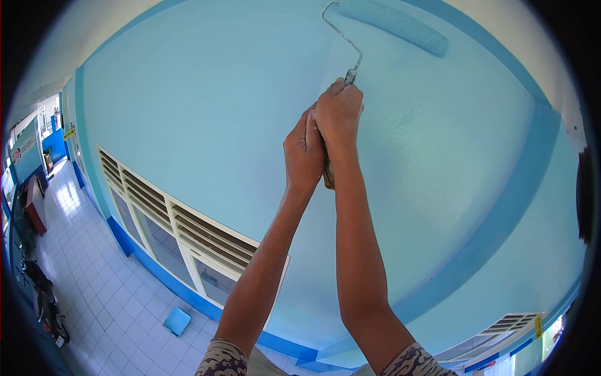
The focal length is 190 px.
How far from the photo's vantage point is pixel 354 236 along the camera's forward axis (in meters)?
0.24

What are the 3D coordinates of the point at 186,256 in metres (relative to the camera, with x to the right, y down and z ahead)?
(-0.771, 0.422, 1.122)

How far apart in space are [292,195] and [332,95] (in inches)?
6.14

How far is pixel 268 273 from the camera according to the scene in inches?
10.40

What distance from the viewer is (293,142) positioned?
0.896ft

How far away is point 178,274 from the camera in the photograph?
5.169 ft

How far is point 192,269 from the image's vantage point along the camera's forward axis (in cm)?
118.2

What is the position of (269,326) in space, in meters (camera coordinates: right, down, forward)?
(-0.233, 1.056, 1.285)

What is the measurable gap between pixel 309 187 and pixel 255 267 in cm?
14.4

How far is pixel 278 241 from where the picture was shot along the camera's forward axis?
271 mm

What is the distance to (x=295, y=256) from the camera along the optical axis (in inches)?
27.70

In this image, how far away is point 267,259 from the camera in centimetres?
26.5

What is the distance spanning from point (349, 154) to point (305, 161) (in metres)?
0.06

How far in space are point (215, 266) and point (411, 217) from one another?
991 mm

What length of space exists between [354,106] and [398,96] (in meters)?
0.19

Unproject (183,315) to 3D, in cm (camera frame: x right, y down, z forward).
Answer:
(-146.5, 153.6, 179.6)

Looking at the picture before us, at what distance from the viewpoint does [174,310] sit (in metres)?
1.84
